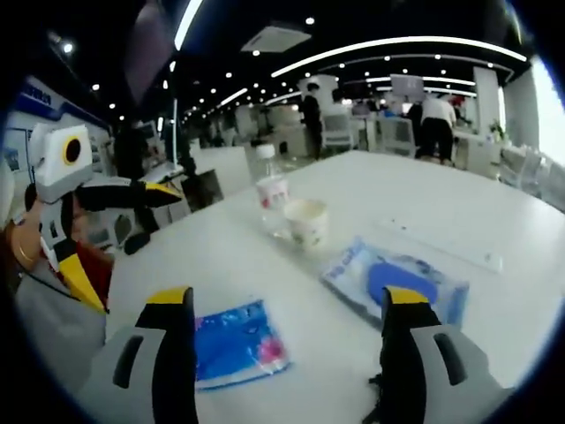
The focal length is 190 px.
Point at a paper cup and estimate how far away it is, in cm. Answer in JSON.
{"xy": [306, 215], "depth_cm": 29.6}
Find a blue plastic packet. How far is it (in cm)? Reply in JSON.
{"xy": [240, 349], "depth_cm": 16.3}
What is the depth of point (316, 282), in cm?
25.5
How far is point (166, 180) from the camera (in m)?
0.537
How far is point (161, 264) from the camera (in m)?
0.336
